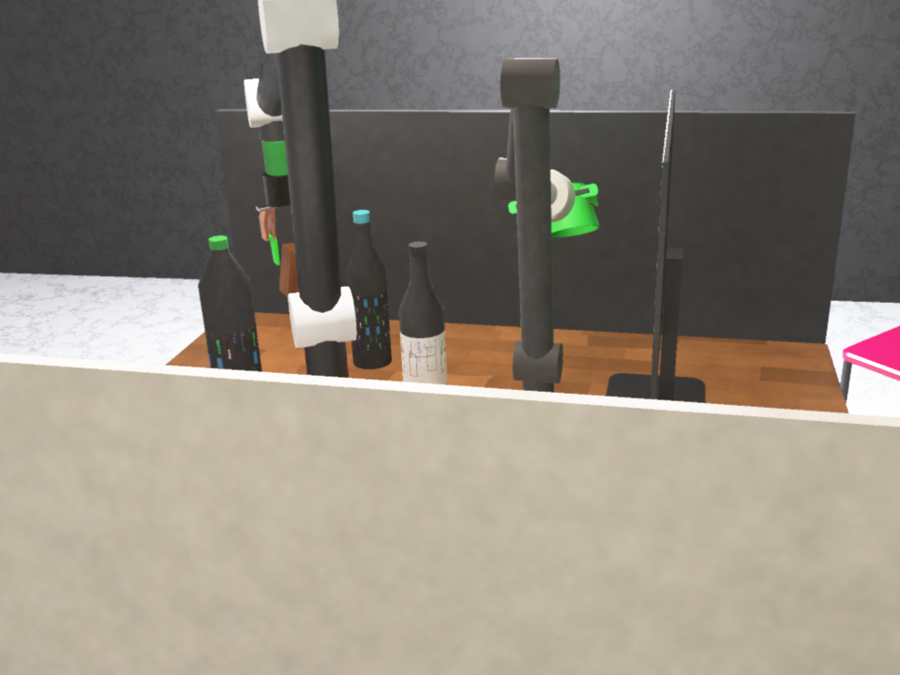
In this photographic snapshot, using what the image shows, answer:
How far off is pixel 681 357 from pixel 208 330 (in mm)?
880

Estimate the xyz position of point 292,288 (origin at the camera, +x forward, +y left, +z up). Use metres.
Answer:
(2.032, 0.339, 0.106)

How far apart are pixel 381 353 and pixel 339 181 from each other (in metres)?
0.446

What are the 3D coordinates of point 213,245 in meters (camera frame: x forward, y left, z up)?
(1.576, 0.394, 0.154)

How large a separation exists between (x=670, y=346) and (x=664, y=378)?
2.33 inches

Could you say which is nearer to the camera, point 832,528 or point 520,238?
point 832,528

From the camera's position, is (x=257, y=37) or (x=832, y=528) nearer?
(x=832, y=528)

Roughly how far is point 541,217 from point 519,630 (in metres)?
0.555

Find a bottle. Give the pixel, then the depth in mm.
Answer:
(368, 299), 1765 mm

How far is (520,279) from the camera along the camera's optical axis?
1.384 meters

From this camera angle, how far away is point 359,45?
4484 millimetres

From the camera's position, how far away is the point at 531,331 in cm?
141.4

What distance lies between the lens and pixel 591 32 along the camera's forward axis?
4.259 m

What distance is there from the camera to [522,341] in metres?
1.440

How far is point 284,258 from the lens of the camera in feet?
6.655

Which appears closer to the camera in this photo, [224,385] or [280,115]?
[224,385]

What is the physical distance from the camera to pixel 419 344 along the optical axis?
1577mm

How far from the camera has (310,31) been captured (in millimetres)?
1286
